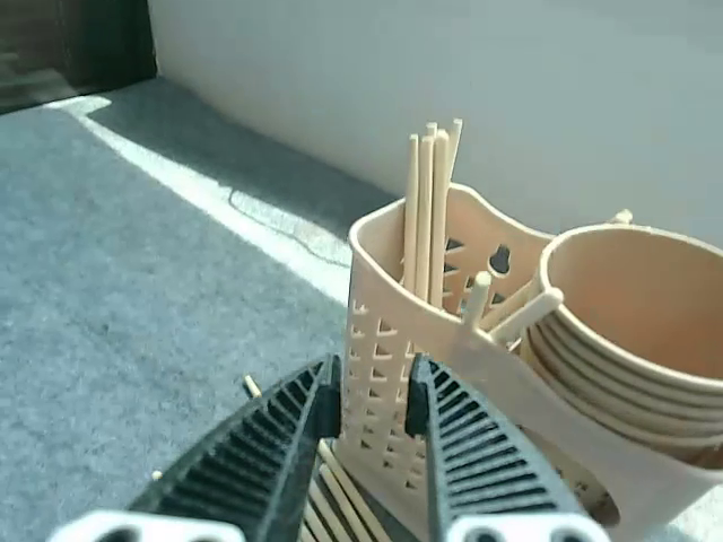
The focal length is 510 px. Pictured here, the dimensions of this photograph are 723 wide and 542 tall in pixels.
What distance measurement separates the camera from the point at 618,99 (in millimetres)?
362

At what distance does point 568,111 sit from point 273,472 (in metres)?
0.37

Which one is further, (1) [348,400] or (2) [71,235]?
(2) [71,235]

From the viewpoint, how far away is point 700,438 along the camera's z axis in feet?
0.45

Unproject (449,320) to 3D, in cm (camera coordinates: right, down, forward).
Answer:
(2.5, 1.6, 17.1)

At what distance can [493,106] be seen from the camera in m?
0.42

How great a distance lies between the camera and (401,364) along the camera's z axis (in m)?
0.20

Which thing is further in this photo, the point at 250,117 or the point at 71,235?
the point at 250,117

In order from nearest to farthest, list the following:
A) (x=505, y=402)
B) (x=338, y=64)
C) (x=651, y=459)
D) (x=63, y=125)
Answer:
(x=651, y=459) → (x=505, y=402) → (x=338, y=64) → (x=63, y=125)

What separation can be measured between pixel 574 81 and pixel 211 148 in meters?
0.37

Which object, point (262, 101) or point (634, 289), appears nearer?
point (634, 289)

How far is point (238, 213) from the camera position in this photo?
0.47m

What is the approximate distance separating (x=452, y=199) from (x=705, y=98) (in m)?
0.22

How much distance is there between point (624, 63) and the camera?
34.9cm

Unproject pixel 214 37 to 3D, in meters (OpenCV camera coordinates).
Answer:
(-0.180, -0.263, 0.574)

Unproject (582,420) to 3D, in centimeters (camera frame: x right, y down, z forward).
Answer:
(6.1, 4.3, 14.9)

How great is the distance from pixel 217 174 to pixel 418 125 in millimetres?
206

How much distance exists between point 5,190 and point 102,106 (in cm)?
18.9

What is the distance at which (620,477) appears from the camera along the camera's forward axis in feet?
0.49

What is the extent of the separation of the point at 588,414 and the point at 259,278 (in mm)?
299

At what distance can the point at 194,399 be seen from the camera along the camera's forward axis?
1.021ft

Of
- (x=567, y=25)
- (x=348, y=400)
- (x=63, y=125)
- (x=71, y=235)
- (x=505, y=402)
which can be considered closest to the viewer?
(x=505, y=402)

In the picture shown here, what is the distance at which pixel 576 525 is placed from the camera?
0.237ft
